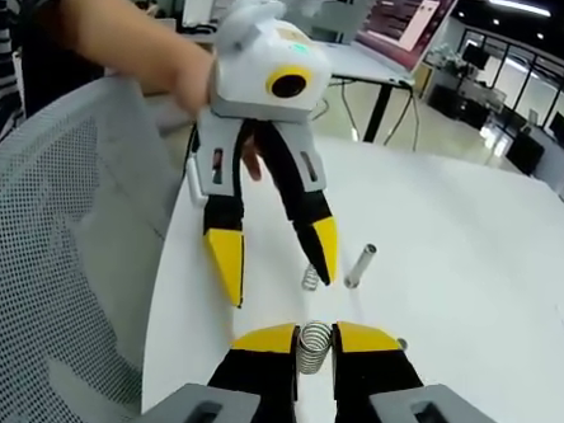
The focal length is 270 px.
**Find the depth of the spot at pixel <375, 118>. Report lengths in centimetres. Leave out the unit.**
78.6

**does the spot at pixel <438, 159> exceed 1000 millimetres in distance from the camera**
No

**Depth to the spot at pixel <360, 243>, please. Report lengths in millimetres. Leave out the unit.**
323

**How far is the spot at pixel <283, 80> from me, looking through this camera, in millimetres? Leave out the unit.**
148

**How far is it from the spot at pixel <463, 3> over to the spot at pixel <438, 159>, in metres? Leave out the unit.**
5.931

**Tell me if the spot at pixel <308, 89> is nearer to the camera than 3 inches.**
No

